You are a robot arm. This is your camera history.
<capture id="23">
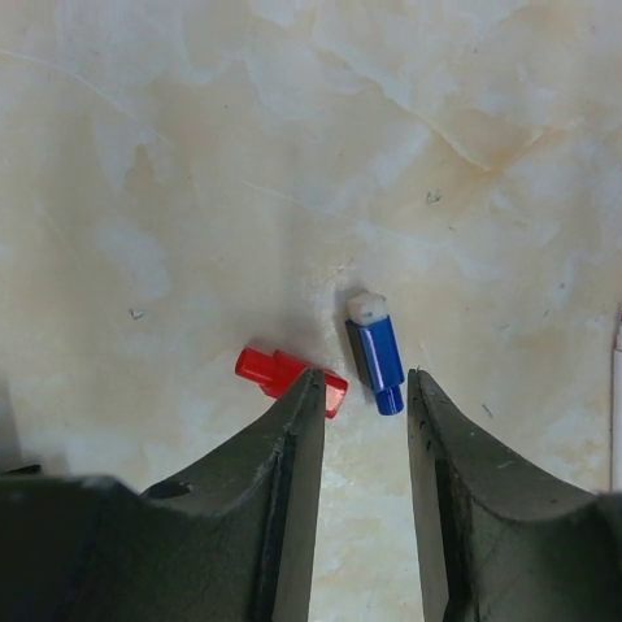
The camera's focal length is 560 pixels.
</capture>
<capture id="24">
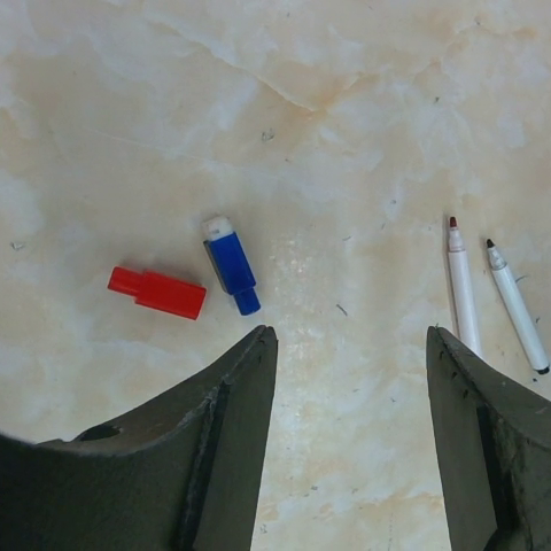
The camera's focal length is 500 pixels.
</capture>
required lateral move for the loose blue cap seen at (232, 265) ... Left.
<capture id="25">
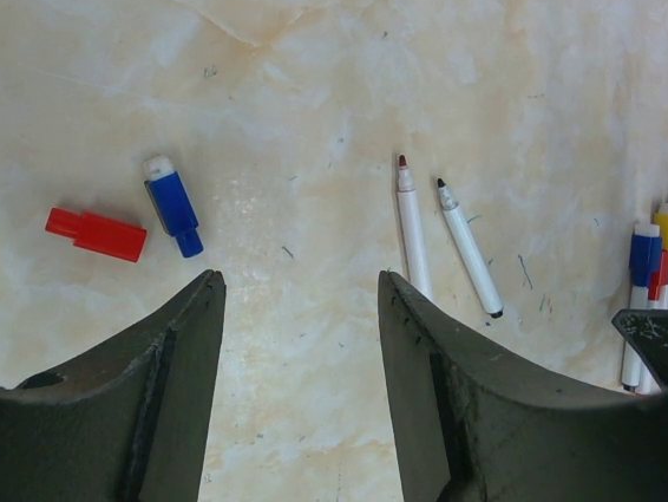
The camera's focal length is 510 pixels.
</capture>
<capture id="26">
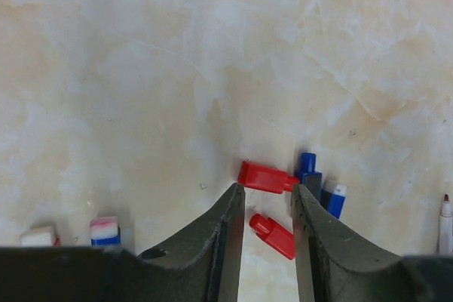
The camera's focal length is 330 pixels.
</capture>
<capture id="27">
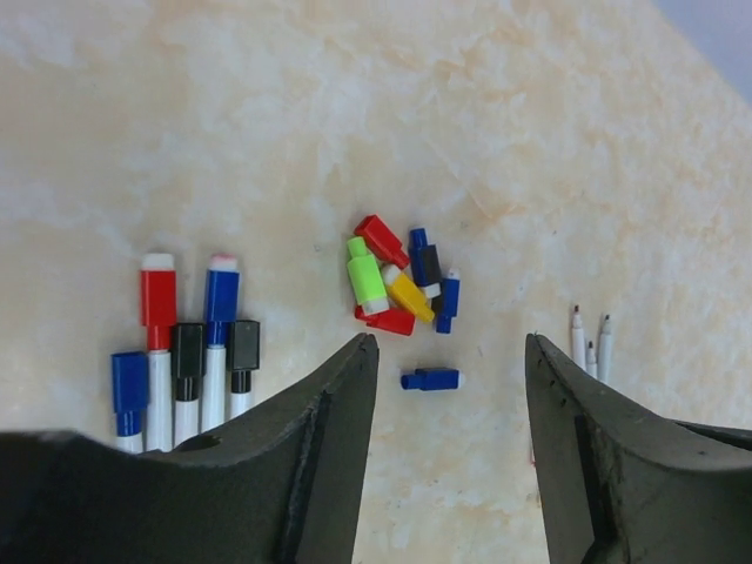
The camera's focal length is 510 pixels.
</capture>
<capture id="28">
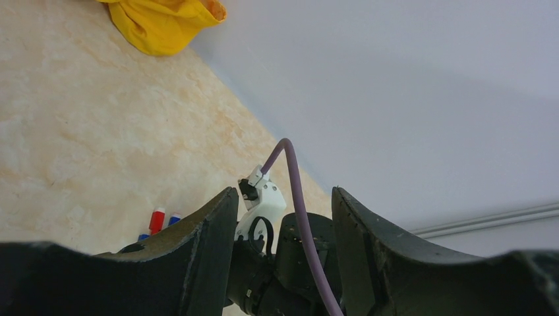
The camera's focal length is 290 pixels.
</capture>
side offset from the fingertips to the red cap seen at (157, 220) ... Left 7 inches.
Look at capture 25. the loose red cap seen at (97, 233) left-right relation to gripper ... Left.
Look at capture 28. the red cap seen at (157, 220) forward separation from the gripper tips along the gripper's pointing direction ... 4 inches.
